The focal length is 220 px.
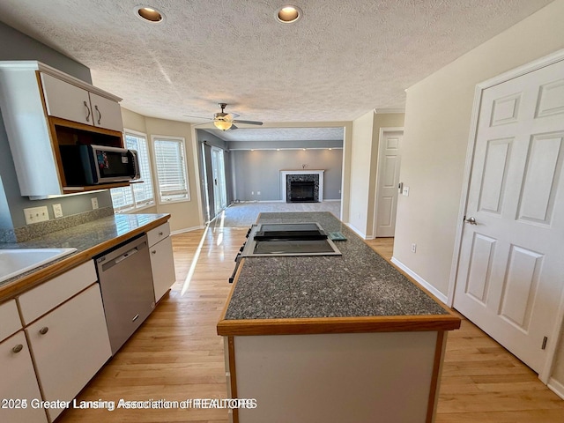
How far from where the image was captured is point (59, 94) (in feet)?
4.99

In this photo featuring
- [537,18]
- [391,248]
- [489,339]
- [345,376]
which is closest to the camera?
[345,376]

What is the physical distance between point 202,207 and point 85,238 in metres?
3.62

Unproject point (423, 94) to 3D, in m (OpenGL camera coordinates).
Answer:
(1.56, 1.29, -2.42)

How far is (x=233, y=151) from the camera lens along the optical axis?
27.7 feet

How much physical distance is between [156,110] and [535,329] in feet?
16.4

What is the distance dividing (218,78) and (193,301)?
2.43 meters

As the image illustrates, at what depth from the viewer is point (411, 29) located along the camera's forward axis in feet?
5.06

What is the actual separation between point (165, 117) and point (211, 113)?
102cm

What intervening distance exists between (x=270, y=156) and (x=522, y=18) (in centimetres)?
751

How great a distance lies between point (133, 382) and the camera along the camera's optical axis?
4.85ft

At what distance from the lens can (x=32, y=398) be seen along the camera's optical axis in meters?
1.07

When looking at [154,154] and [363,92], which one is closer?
[363,92]

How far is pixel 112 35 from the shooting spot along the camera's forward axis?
159 cm

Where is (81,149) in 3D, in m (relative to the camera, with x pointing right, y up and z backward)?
(-1.51, 0.47, -1.64)

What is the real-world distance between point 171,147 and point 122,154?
2720 mm

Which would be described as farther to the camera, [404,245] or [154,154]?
[154,154]

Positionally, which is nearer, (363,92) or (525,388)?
(525,388)

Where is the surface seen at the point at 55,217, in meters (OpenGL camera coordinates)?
(-1.85, -0.05, -1.78)

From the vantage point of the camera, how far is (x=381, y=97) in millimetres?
3086

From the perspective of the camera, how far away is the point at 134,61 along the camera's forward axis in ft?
6.45

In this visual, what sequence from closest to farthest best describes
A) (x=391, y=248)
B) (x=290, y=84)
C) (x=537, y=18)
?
(x=537, y=18) < (x=290, y=84) < (x=391, y=248)

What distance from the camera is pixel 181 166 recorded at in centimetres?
466
